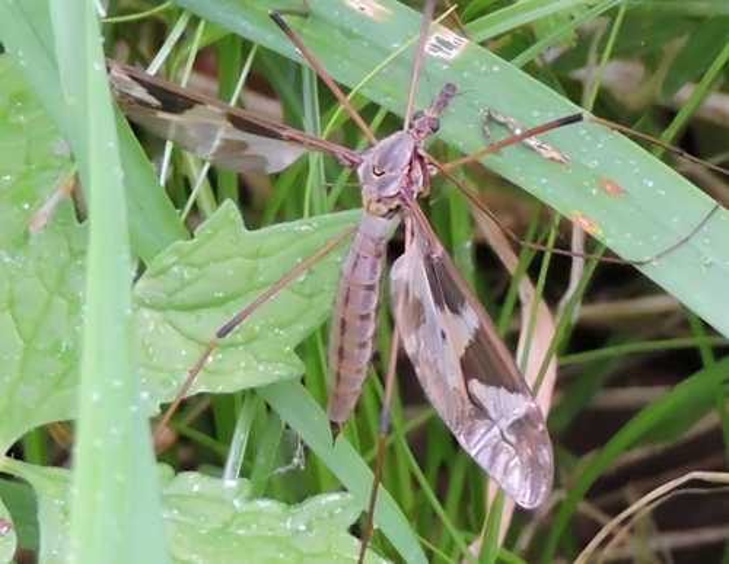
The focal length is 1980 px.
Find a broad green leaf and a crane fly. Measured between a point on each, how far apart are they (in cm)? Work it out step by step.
Broad green leaf: pixel (222, 293), depth: about 16.9 cm
Crane fly: pixel (416, 277), depth: about 17.8 cm
Offset across the image: about 1.7 cm
Depth offset = 17.8 - 16.9 = 0.9 cm
Straight-line distance = sqrt(offset across the image^2 + depth offset^2) = sqrt(1.7^2 + 0.9^2) = 1.9 cm
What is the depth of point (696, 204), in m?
0.17
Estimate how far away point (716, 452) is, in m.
0.23
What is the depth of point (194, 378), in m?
0.17
